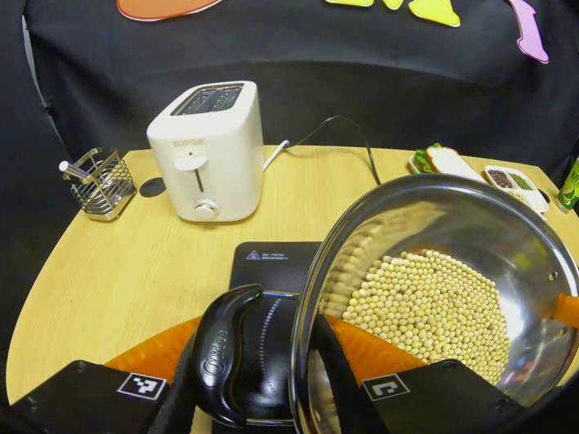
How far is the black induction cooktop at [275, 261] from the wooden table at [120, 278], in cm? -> ~19.8 cm
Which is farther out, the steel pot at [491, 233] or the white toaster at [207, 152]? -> The white toaster
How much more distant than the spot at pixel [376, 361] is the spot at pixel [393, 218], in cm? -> ~9.8 cm
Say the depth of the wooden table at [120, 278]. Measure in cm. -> ~26.4 cm
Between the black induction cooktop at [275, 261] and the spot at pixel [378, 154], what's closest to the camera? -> The black induction cooktop at [275, 261]
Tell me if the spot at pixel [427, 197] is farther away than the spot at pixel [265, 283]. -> No
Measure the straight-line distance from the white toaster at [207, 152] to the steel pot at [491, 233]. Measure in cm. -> ~30.3 cm
